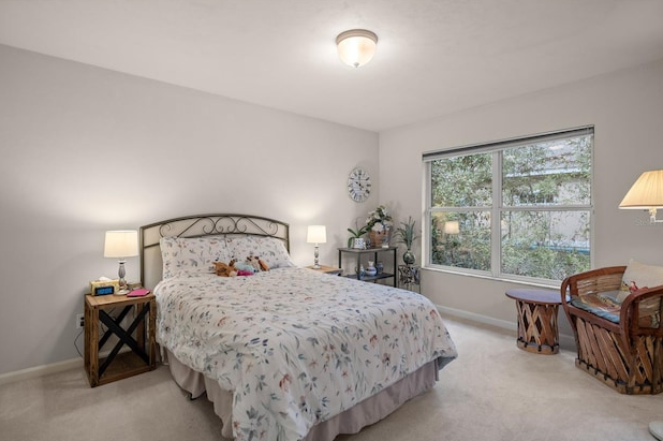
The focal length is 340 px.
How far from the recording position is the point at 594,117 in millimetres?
3272

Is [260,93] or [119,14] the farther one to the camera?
[260,93]

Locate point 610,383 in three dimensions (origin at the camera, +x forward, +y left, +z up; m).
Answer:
(2.53, -2.08, -1.22)

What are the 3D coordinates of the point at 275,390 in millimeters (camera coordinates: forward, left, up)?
(1532, 256, -769)

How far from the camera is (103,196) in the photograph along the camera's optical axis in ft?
9.96

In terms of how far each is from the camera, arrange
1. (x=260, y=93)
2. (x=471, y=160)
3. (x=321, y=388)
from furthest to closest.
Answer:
(x=471, y=160) → (x=260, y=93) → (x=321, y=388)

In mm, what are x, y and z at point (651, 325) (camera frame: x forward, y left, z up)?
(2378, -2244, -737)

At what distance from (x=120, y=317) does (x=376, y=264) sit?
325cm

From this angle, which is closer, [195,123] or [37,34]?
[37,34]

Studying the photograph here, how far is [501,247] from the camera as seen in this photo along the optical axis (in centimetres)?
413

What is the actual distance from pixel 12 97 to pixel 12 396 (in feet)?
7.36

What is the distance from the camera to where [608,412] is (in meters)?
2.22

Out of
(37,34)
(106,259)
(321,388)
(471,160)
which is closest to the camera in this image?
(321,388)

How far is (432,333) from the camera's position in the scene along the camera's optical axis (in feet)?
8.11

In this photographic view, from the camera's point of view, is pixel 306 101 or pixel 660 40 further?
pixel 306 101

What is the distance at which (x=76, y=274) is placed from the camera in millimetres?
2910

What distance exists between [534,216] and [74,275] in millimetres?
4646

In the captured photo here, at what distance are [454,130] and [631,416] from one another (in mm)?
3317

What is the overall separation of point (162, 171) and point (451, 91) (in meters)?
3.11

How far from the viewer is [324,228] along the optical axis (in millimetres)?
4261

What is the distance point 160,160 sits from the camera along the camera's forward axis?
3.35 metres

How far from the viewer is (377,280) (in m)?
5.06

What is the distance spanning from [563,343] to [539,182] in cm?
171
